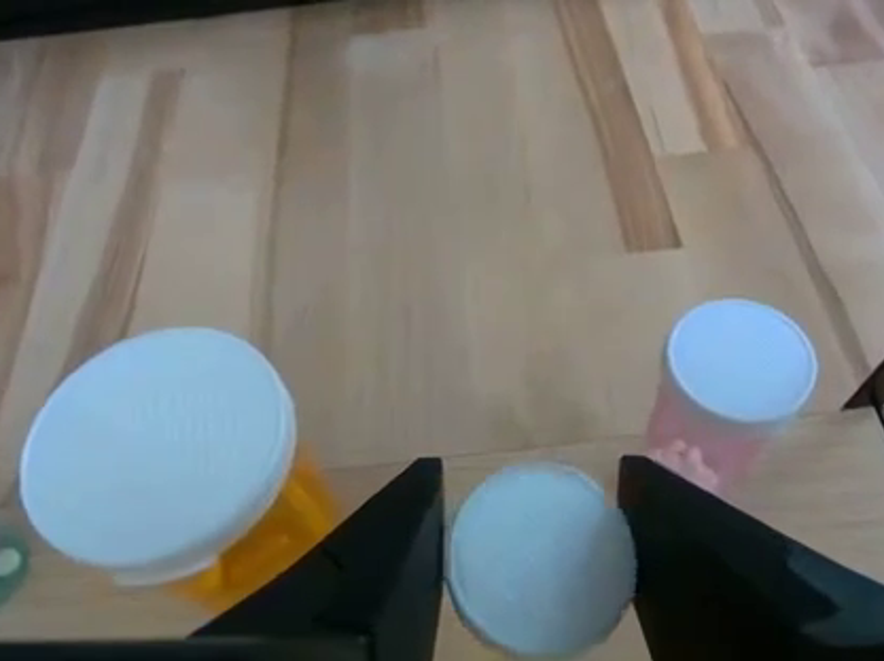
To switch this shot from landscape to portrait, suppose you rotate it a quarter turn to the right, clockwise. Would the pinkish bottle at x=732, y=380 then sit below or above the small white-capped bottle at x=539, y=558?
Below
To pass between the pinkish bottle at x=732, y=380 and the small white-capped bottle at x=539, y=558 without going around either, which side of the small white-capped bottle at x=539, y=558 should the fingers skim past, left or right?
Right
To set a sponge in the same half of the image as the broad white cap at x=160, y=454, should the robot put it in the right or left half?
Left
